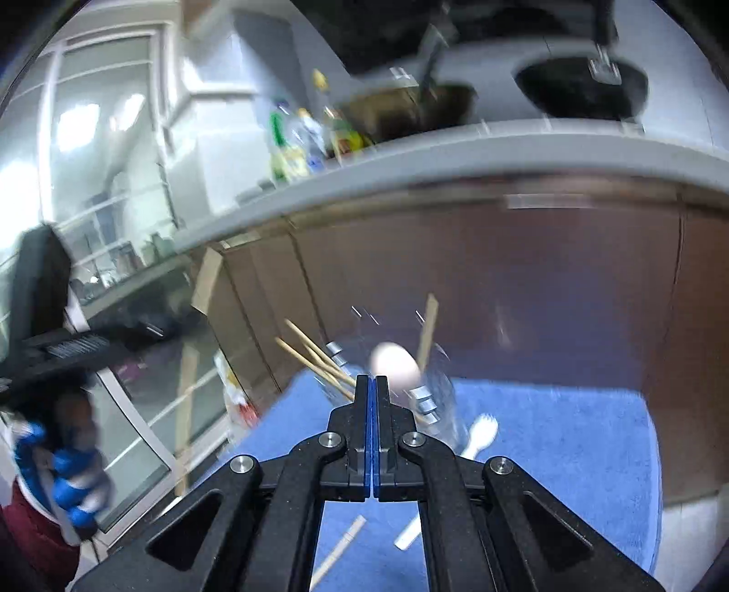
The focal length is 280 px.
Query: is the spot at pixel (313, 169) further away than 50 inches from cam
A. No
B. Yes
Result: A. No
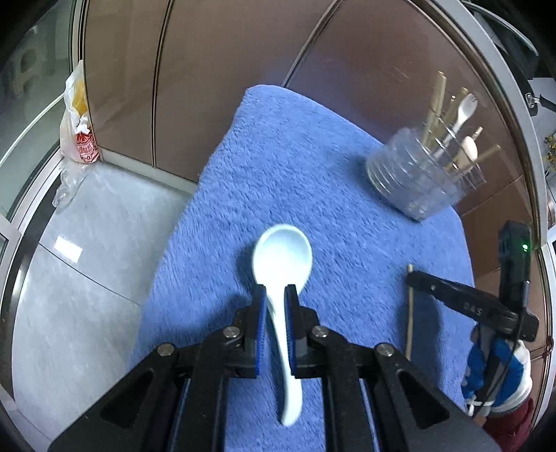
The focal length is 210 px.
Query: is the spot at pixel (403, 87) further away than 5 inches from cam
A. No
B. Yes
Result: B. Yes
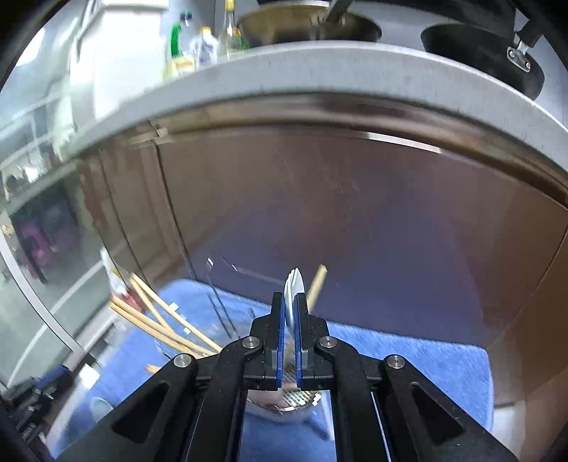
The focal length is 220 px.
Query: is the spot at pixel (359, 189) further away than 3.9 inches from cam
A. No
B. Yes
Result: B. Yes
